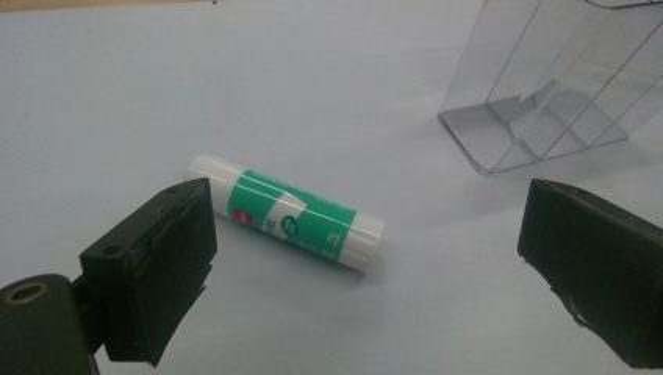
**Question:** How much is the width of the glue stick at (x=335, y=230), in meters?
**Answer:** ~0.024 m.

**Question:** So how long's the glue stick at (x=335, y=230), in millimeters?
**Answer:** ~94 mm.

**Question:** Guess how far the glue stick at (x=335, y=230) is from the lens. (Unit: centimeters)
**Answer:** ~14.9 cm.

